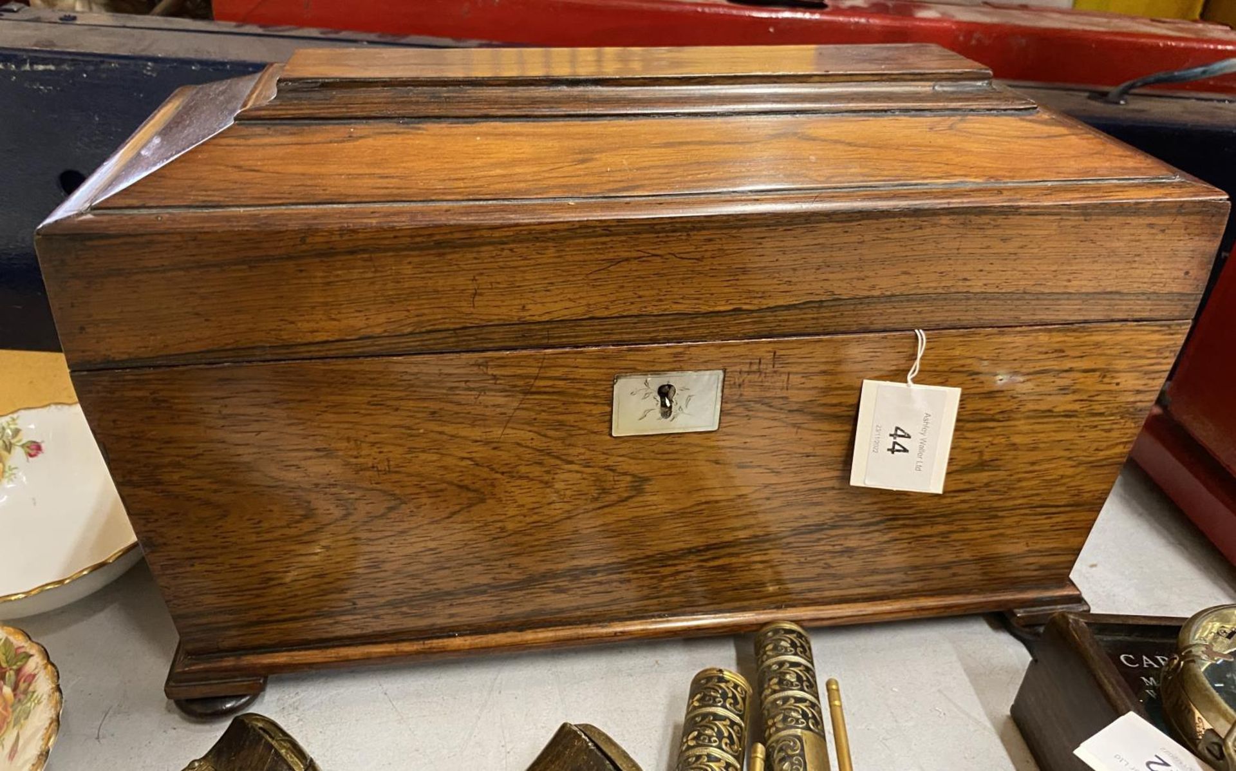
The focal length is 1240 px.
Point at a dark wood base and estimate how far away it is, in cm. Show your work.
Location: (250, 668)
Endpoints: (170, 681), (1078, 594)
Apparent size = sqrt((1078 - 170)^2 + (681 - 594)^2) = 912 px
Real size: about 28.2 cm
Depth = focal length * real size / apparent size = 1240 * 28.2 / 912 = 38.3 cm
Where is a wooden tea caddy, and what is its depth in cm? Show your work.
Location: (565, 254)
Endpoints: (80, 384), (1197, 297)
Apparent size = sqrt((1197 - 80)^2 + (384 - 297)^2) = 1120 px
Real size: about 31.4 cm
Depth = focal length * real size / apparent size = 1240 * 31.4 / 1120 = 34.8 cm
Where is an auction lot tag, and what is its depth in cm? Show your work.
Location: (904, 436)
Endpoints: (882, 487), (925, 385)
Apparent size = sqrt((925 - 882)^2 + (487 - 385)^2) = 111 px
Real size: about 3.2 cm
Depth = focal length * real size / apparent size = 1240 * 3.2 / 111 = 35.7 cm
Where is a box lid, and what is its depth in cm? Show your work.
Location: (609, 209)
Endpoints: (47, 227), (1215, 192)
Apparent size = sqrt((1215 - 47)^2 + (227 - 192)^2) = 1169 px
Real size: about 31.5 cm
Depth = focal length * real size / apparent size = 1240 * 31.5 / 1169 = 33.4 cm
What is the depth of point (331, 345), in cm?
32.5
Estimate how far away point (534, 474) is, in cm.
35.4
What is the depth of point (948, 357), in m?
0.352
